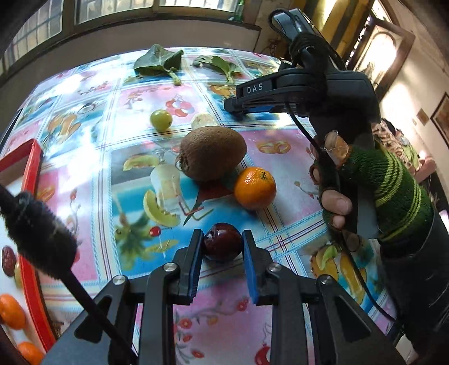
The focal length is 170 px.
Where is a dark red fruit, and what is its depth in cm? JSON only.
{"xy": [223, 244], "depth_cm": 10.5}
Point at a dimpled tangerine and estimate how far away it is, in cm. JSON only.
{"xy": [254, 188], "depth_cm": 12.7}
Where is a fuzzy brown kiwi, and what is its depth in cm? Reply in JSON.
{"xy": [212, 152], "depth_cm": 12.6}
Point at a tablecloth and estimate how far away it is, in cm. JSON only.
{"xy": [286, 180], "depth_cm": 18.0}
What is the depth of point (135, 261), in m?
0.109
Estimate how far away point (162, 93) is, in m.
0.224
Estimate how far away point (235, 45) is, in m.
0.958
